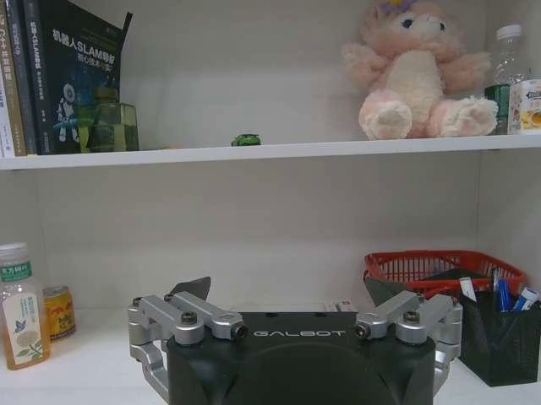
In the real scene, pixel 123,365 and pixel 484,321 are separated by 56 cm, point to point.
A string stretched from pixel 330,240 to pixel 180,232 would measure 33 cm.
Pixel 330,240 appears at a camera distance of 73 cm.
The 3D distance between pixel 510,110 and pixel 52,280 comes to 97 cm.
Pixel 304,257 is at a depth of 74 cm.
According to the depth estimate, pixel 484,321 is 46 cm from the camera.
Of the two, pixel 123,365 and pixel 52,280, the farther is pixel 52,280.
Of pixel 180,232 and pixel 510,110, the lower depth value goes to pixel 510,110.
